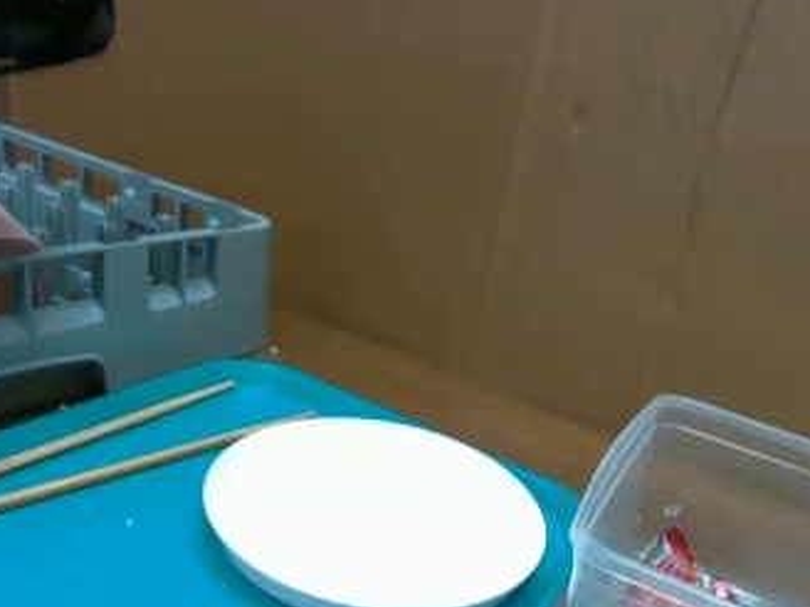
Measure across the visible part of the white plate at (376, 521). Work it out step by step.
Physical size ≈ 17.9 cm
Edges: (209, 515), (544, 533)
Size in the image = √((544 − 209)² + (533 − 515)²) = 335 px
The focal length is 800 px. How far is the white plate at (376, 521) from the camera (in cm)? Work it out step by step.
Depth = focal length × physical size ÷ size in the image = 800 × 17.9 ÷ 335 = 42.7 cm
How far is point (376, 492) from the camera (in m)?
0.476
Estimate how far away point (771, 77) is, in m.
0.525
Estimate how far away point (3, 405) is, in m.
0.465
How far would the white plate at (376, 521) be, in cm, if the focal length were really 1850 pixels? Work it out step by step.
Depth = focal length × physical size ÷ size in the image = 1850 × 17.9 ÷ 335 = 98.9 cm
